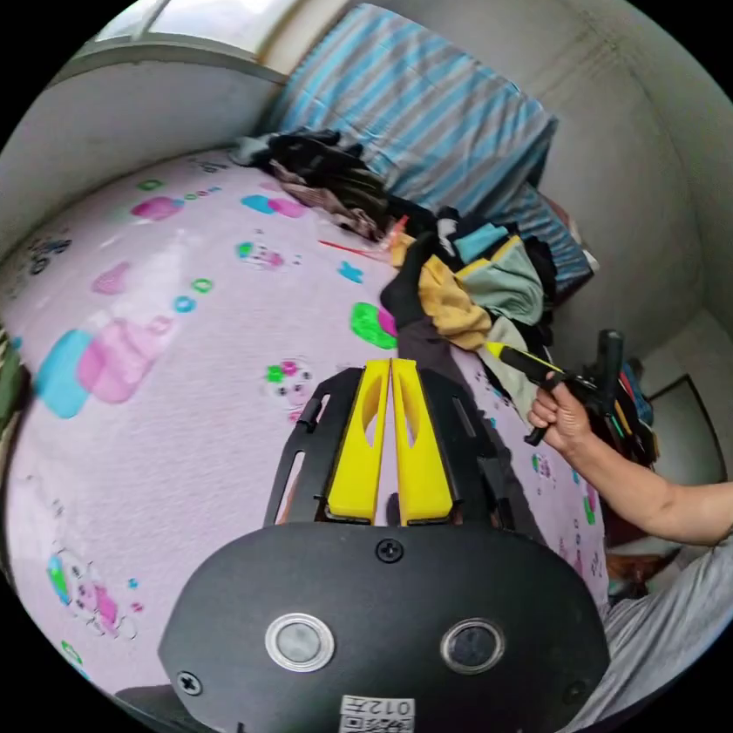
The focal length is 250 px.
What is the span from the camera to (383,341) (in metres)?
0.583

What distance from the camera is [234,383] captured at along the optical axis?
0.347 metres

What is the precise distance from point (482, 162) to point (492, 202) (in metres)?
0.251

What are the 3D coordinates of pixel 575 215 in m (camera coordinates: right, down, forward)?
(1.662, -1.225, 1.282)

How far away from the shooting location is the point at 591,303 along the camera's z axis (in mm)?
1718

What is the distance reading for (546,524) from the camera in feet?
1.720

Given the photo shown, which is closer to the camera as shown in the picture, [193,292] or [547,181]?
[193,292]

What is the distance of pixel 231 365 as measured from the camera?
360 millimetres

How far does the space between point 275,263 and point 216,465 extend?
46.6 centimetres

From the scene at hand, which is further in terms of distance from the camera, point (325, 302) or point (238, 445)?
point (325, 302)

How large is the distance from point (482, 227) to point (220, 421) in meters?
1.145

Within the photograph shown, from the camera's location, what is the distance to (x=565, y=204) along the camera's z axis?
125.3cm

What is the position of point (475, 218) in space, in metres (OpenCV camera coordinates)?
(0.503, -0.700, 0.957)

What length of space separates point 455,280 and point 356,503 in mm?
894

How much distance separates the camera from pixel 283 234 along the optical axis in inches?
24.58

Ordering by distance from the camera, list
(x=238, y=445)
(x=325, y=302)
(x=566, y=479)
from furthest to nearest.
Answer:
(x=566, y=479) > (x=325, y=302) > (x=238, y=445)

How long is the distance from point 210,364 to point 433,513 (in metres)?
0.387

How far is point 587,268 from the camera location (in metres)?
1.157

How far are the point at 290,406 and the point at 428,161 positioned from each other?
122.5cm

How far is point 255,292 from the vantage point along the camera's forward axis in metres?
0.464

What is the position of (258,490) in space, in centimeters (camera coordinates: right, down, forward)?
(-14.7, 16.4, 28.9)

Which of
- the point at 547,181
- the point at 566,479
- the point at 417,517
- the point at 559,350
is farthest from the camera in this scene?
the point at 559,350

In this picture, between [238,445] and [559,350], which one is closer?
[238,445]
